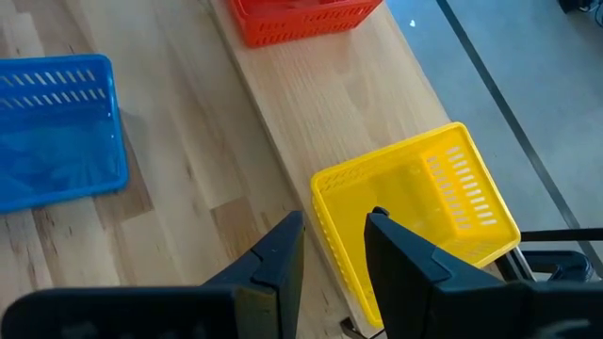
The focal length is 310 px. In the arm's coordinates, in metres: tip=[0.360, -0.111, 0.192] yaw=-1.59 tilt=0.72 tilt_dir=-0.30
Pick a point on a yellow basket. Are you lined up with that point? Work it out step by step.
Yellow basket: pixel (414, 221)
Spot straight below the gripper: (268, 254)
Gap right in the picture ≈ 0.136 m
Gap up in the picture ≈ 0.031 m
Picture right, in the arm's axes = (cos(yaw), sin(yaw)) = (cos(-1.59), sin(-1.59)) = (-0.019, -1.000)
Picture up, in the arm's axes = (-sin(yaw), cos(yaw)) = (1.000, -0.019)
Move = gap right * picture right + gap up * picture up = 0.136 * (-0.019, -1.000) + 0.031 * (1.000, -0.019) = (0.028, -0.137) m
New position = tip + move = (0.360, -0.111) + (0.028, -0.137) = (0.388, -0.248) m
Distance to move = sqrt(0.028^2 + (-0.137)^2) = 0.140 m
Lined up (within 0.02 m)? 0.140 >= 0.02, so no
